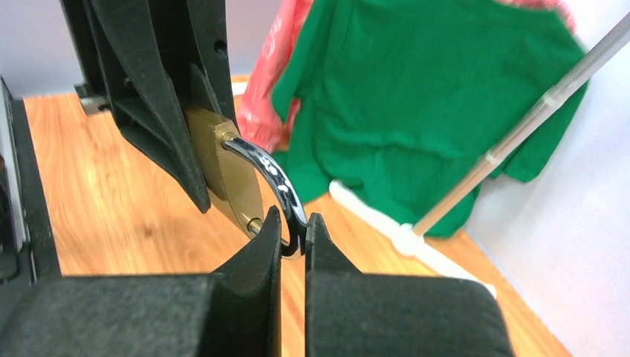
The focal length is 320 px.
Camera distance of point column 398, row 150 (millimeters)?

601 mm.

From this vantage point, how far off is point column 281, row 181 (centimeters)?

Looks like 12.7 cm.

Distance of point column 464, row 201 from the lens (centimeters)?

Somewhere near 63.7 cm.

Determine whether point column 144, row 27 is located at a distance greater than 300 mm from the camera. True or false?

False

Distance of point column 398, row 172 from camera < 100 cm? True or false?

True

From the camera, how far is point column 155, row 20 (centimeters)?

Roughly 15.0 cm from the viewpoint.

